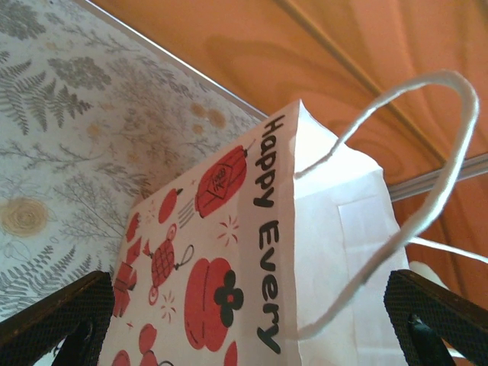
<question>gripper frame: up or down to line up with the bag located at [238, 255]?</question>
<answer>In the gripper frame, pointing straight at the bag located at [238, 255] requires the gripper to move down.</answer>
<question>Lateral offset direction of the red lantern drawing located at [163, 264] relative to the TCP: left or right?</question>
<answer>Going by the photo, left.</answer>
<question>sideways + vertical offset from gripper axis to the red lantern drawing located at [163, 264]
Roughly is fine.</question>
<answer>You'd move 7 cm to the left and 10 cm down.</answer>
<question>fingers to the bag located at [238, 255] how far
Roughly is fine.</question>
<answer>Approximately 8 cm.</answer>
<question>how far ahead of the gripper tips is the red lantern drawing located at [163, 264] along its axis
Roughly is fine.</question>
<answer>12 cm.</answer>
